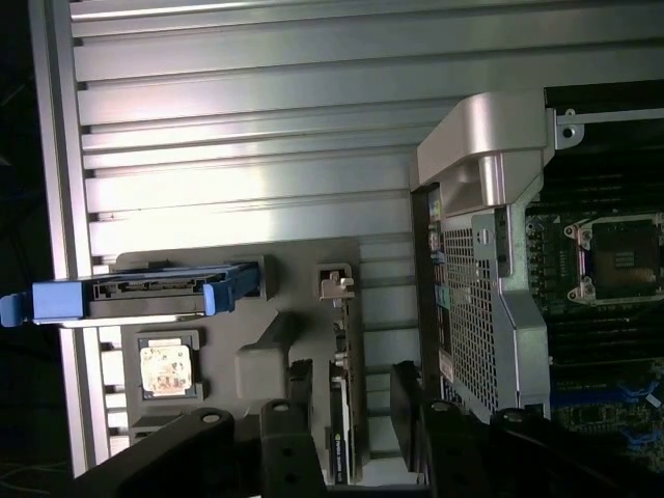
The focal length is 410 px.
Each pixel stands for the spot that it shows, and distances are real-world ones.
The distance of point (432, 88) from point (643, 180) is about 8 in.
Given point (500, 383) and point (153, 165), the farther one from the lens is point (153, 165).
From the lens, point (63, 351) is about 15 in away.
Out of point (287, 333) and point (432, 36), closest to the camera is point (287, 333).
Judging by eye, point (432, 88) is 14 in from the camera.
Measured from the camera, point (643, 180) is 14 in away.
